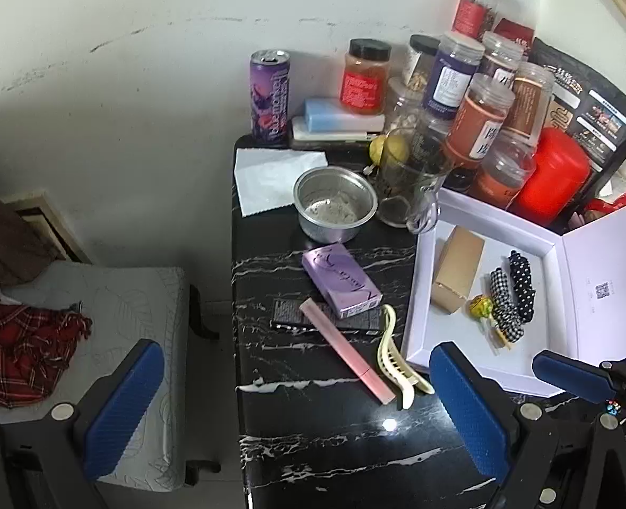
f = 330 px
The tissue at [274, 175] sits 0.428m from the camera.
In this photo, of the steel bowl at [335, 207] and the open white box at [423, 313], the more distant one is the steel bowl.
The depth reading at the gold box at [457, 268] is 0.345m.
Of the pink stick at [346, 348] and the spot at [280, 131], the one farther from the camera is the spot at [280, 131].
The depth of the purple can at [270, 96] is 0.413m.
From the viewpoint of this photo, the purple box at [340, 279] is 0.338m away.
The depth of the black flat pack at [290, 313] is 0.322m.
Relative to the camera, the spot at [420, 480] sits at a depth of 0.255m.
